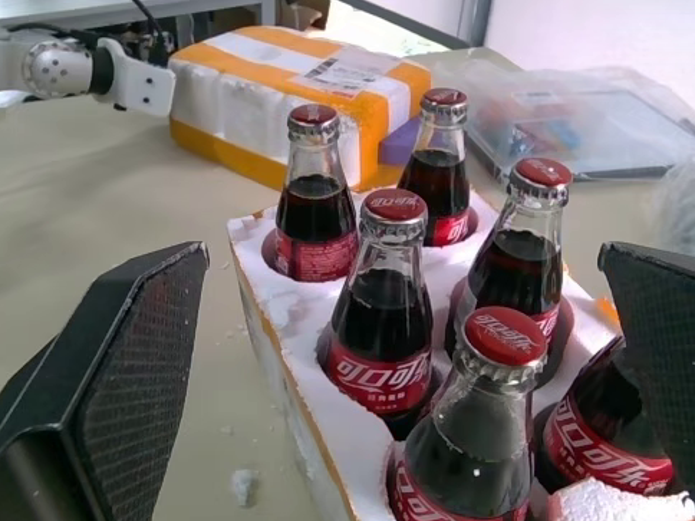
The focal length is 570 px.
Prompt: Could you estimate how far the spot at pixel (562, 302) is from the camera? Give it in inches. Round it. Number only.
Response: 12

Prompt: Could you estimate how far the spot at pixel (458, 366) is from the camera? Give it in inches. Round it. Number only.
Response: 7

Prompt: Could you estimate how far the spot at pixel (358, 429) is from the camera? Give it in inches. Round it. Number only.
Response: 10

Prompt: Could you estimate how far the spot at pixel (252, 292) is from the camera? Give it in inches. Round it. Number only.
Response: 13

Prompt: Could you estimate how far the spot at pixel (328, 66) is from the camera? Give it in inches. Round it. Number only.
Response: 23

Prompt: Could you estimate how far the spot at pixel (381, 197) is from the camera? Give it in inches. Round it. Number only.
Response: 9

